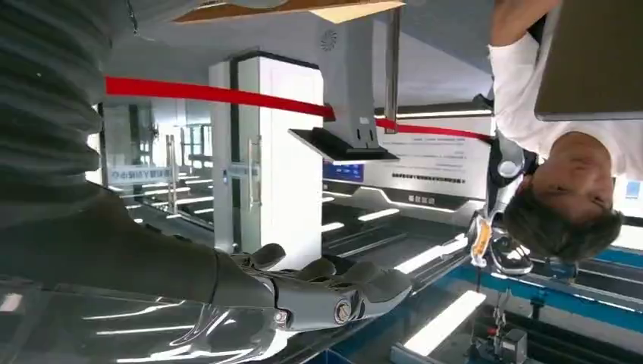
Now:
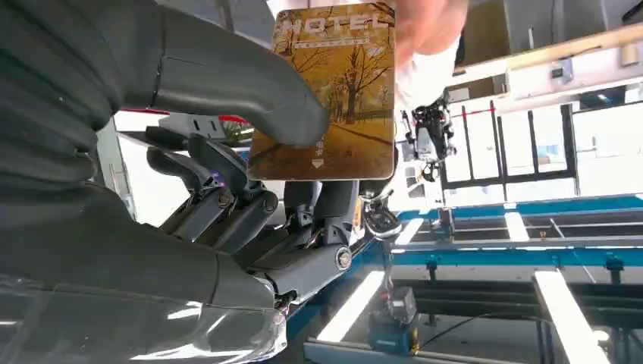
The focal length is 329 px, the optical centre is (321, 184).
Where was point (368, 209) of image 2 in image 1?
[497, 240]
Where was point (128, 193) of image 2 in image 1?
[258, 163]
